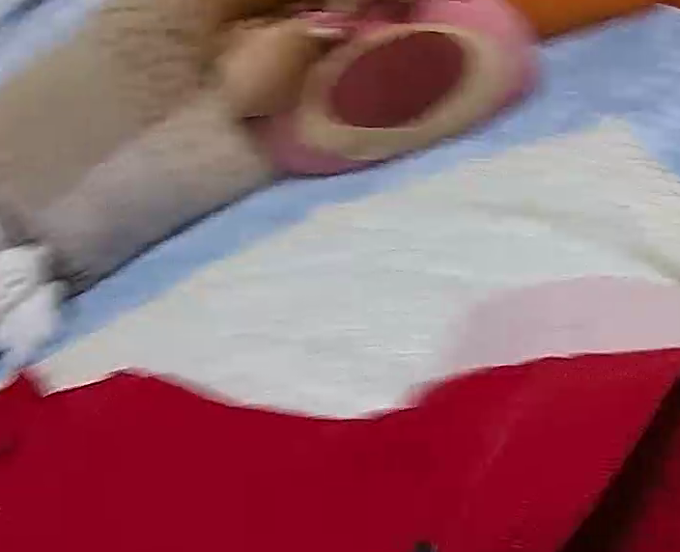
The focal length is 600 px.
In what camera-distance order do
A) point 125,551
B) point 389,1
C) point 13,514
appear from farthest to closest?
1. point 389,1
2. point 13,514
3. point 125,551

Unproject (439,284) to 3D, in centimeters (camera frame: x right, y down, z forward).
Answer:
(6.8, 0.5, 40.3)

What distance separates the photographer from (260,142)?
0.789 metres

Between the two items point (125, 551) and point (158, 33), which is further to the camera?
point (158, 33)

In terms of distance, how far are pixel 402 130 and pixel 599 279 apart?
410 millimetres

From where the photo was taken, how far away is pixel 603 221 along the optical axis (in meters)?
0.364

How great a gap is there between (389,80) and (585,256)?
0.404 metres

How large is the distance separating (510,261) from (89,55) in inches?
24.59

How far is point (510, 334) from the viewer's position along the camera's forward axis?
325 millimetres

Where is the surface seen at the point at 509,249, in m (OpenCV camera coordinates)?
(0.113, -0.020, 0.394)

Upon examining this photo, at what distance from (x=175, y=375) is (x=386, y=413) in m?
0.255

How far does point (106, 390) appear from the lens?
0.500 m

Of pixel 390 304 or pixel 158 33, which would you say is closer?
pixel 390 304

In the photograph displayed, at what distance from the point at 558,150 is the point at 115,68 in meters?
0.552

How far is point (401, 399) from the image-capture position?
0.332m

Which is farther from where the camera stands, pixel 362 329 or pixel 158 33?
pixel 158 33

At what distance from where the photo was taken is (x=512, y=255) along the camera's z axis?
1.271 ft

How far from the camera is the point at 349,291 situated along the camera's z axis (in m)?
0.457

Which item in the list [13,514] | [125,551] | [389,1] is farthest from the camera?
[389,1]

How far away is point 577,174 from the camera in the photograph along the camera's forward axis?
44.0 centimetres

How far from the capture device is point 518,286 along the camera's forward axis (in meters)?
0.358

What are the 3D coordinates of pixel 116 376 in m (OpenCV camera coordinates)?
(-0.205, 0.081, 0.511)

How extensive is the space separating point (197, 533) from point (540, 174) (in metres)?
0.372
